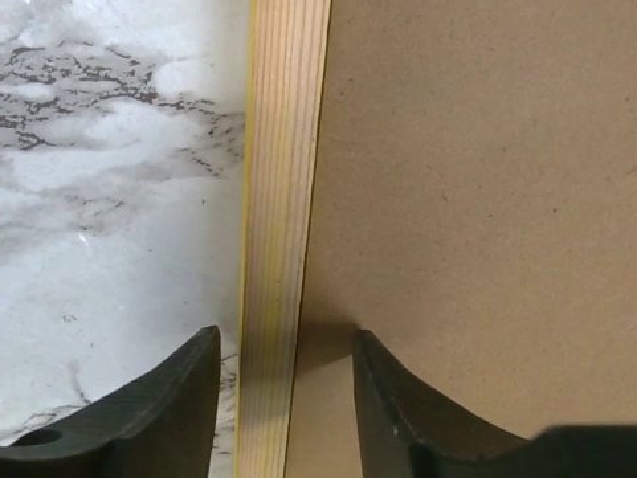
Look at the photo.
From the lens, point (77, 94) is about 12.2 cm away.
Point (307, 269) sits 13.9 cm from the camera.
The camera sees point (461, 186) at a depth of 13.6 cm.
